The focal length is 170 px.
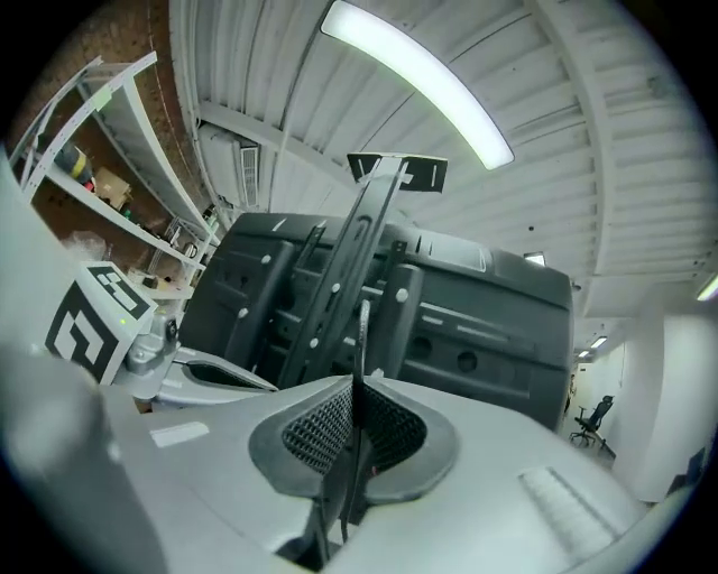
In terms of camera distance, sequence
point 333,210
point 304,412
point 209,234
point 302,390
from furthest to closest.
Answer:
point 333,210
point 209,234
point 302,390
point 304,412

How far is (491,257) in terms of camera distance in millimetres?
338

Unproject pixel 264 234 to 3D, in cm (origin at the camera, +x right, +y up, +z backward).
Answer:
(-30.2, 17.6, -48.7)

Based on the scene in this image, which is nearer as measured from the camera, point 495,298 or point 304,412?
point 304,412

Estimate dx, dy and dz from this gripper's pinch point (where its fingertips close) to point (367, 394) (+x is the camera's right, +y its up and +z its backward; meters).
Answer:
(0.012, -0.011, 0.011)

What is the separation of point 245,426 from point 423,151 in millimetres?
1707

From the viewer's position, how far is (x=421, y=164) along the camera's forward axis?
0.34 meters

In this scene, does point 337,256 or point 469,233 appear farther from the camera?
point 469,233

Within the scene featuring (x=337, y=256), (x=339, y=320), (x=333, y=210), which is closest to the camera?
(x=339, y=320)

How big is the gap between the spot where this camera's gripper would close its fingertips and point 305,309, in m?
0.17

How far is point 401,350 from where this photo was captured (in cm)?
17.5

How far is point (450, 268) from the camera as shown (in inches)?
13.25

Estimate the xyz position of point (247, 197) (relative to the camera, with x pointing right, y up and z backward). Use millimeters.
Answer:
(-1592, 1317, -1999)

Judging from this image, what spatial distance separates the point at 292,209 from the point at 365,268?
2.86m

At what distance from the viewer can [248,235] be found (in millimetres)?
514

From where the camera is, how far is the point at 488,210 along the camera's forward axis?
137.8 cm

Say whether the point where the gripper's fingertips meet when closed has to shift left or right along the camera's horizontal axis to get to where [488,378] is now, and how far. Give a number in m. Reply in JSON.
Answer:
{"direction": "right", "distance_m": 0.182}

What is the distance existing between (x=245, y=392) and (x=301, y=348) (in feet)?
0.43

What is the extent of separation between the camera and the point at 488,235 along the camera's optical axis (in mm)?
1688

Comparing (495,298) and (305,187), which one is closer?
(495,298)

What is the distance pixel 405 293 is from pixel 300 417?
158mm

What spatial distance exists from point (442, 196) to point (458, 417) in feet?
6.30

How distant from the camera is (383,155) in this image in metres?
0.35

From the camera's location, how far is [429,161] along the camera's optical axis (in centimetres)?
33.0

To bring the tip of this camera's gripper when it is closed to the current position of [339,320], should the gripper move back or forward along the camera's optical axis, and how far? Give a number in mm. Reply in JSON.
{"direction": "forward", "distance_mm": 136}

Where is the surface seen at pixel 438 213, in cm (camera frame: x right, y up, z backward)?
(90.1, 86.6, -172.9)

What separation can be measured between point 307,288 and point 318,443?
23.3 centimetres
